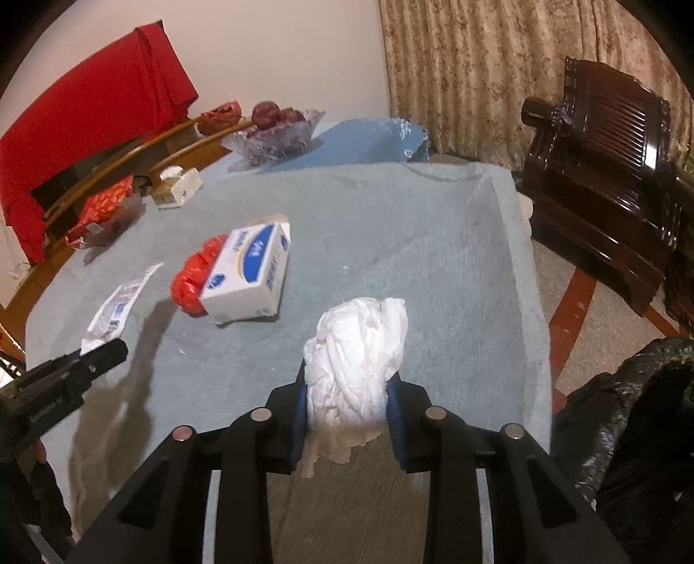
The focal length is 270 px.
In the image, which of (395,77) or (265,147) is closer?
(265,147)

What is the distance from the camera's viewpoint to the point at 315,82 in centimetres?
148.1

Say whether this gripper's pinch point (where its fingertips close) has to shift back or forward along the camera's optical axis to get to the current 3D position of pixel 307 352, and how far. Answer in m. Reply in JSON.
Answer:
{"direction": "back", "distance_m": 0.027}

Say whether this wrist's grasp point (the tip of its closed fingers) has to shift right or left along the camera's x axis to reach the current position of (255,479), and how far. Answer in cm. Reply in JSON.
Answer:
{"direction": "left", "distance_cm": 2.3}

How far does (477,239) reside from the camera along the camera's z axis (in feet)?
0.720

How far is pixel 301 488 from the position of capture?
0.116 meters

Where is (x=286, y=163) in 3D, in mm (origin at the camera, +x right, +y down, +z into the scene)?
(-134, -292, 526)

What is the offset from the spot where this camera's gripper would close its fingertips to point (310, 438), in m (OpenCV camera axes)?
(-0.015, 0.017, -0.039)

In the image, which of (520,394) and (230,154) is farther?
(230,154)

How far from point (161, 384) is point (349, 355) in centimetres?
18.2

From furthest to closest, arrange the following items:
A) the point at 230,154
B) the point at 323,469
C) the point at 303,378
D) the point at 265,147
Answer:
the point at 230,154, the point at 265,147, the point at 323,469, the point at 303,378

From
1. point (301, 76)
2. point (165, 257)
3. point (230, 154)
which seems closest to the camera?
point (165, 257)

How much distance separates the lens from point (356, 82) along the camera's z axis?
166.8 centimetres

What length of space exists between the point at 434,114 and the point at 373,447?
2.341 m

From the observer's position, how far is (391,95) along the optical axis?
6.258ft

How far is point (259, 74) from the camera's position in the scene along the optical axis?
3.968ft

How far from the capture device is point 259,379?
16.9 cm

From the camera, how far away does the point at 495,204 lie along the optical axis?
0.224m

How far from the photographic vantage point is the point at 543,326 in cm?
13.7

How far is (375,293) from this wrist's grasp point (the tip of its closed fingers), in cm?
8.9

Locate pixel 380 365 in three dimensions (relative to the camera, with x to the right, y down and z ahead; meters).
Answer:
(0.013, 0.027, 0.099)

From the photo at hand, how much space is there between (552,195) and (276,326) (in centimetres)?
114.8

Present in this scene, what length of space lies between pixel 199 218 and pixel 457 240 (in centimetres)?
39.7

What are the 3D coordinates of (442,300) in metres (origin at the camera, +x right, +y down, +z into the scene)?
(0.071, 0.004, 0.189)

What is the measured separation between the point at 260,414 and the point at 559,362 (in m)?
0.854

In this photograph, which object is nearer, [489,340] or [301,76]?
[489,340]

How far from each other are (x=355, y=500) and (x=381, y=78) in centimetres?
264.1
